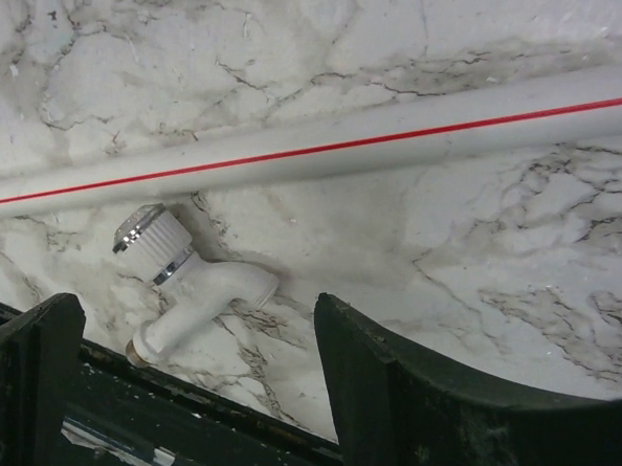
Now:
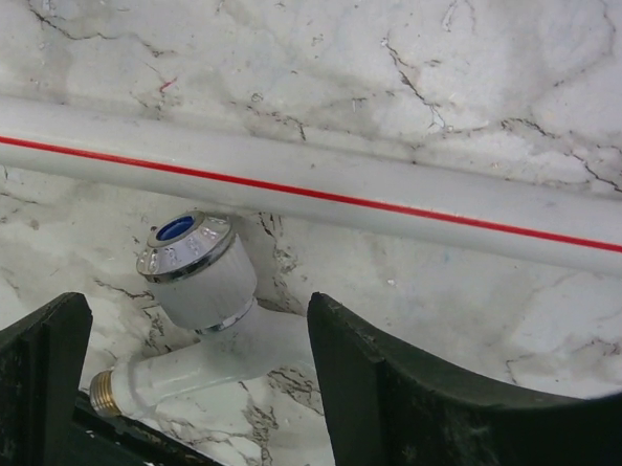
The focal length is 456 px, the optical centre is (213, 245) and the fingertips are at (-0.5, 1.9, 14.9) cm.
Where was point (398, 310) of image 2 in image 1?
[308, 241]
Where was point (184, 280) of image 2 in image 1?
[130, 246]
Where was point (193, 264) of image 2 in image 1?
[131, 235]
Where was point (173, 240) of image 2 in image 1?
[123, 224]
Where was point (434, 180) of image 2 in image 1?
[276, 133]
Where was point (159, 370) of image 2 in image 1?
[158, 324]
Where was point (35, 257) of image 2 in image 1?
[84, 268]
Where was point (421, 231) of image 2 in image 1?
[287, 171]
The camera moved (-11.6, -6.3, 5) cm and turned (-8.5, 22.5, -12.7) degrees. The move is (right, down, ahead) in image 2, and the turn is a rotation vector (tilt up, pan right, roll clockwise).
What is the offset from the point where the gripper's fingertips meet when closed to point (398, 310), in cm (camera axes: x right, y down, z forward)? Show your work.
Same point in image 1: (308, 241)
Lens distortion: small
Without the rotation = (308, 241) rotated by (8.5, -22.5, 12.7) degrees = (134, 174)
Disparity in x = 134 - 398 = -264 px
Pixels from centre = 134 - 213 = -79 px
Depth = (focal length * move right - pixels from centre * move ahead) / disparity = (456 * (-11.6) - (-79) * 5) / (-264) = (-5289.6 - (-395)) / (-264) = -4894.6 / (-264) = 18.5 cm
Right of the camera = (x - centre x) * depth / focal length = (398 - 213) * 18.5 / 456 = 7.5 cm
Down from the camera = (y - centre y) * depth / focal length = (310 - 245) * 18.5 / 456 = 2.6 cm
From the fingertips = (right, down, depth) - fingertips = (7.5, 2.6, 18.5) - (-0.5, 1.9, 14.9) = (8.0, 0.7, 3.6) cm
Is that point where the fingertips would close? no
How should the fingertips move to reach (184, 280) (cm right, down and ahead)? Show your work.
Same point in image 1: (130, 246)
Lens distortion: small
Without the rotation = (130, 246) rotated by (8.5, -22.5, 12.7) degrees = (-72, 127)
Disparity in x = -72 - 184 = -256 px
Pixels from centre = -72 - 213 = -285 px
Depth = (focal length * move right - pixels from centre * move ahead) / disparity = (456 * (-11.6) - (-285) * 5) / (-256) = (-5289.6 - (-1425)) / (-256) = -3864.6 / (-256) = 15.1 cm
Right of the camera = (x - centre x) * depth / focal length = (184 - 213) * 15.1 / 456 = -1.0 cm
Down from the camera = (y - centre y) * depth / focal length = (280 - 245) * 15.1 / 456 = 1.2 cm
From the fingertips = (right, down, depth) - fingertips = (-1.0, 1.2, 15.1) - (-0.5, 1.9, 14.9) = (-0.5, -0.7, 0.2) cm
Is that point where the fingertips would close? maybe
